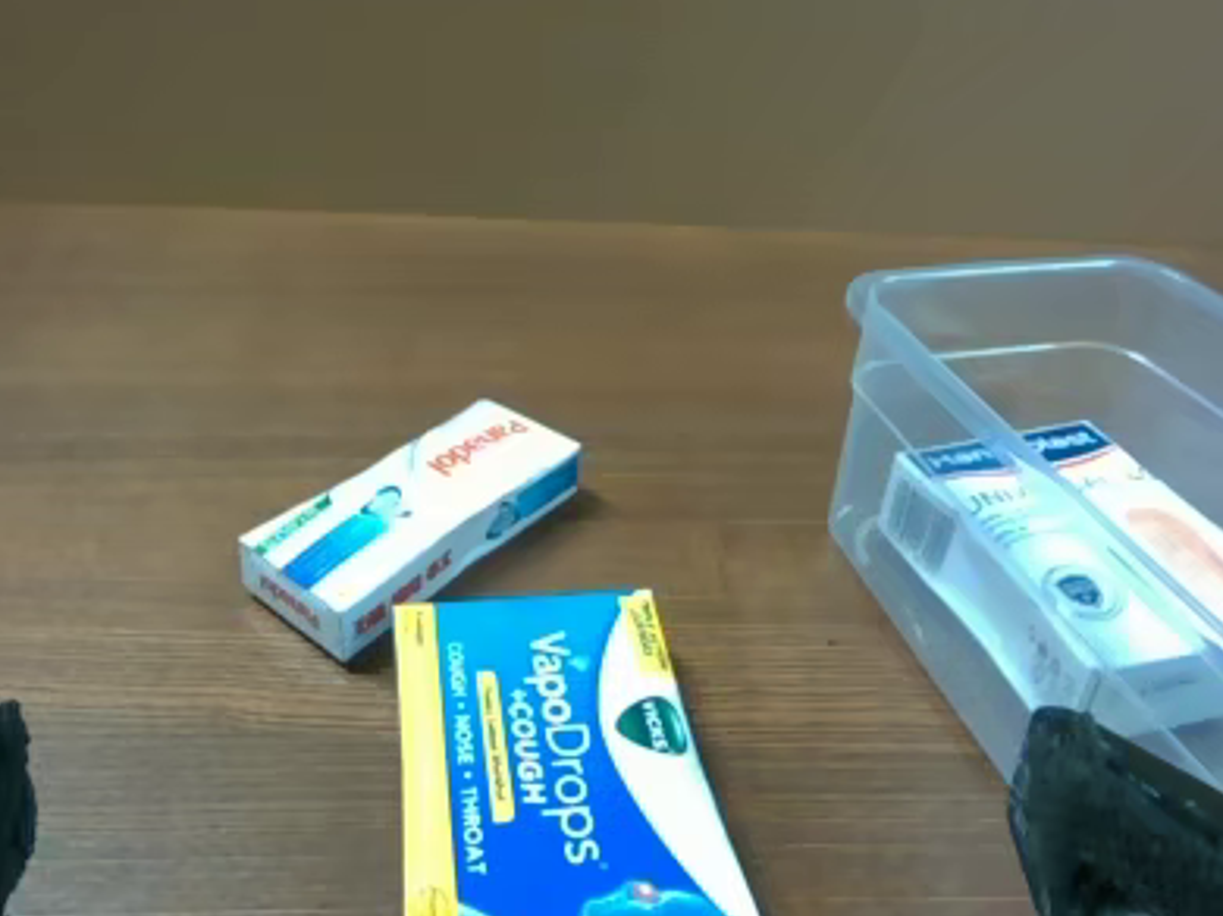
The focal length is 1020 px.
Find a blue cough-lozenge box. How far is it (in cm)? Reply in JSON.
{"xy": [566, 839], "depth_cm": 24.1}
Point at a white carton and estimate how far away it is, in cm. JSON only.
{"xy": [377, 541], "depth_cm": 32.8}
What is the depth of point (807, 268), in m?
0.580
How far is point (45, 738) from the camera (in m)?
0.293
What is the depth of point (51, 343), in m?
0.478
